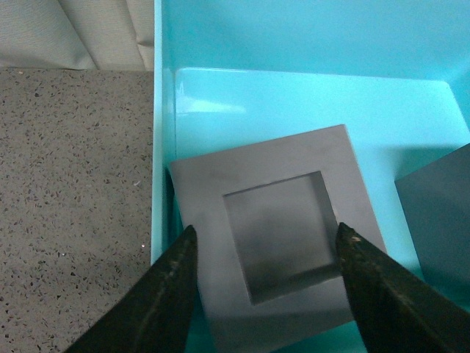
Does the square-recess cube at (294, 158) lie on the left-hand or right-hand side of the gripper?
Right.
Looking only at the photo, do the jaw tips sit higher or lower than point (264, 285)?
Higher.
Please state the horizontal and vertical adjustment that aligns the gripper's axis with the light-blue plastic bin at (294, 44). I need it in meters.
0.042 m to the right, 0.043 m up.
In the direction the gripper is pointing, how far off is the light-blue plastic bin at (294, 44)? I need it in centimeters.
About 19.9 cm.
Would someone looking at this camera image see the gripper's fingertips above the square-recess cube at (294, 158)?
No.
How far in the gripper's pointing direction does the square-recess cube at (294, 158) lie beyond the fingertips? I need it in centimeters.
About 6.3 cm.
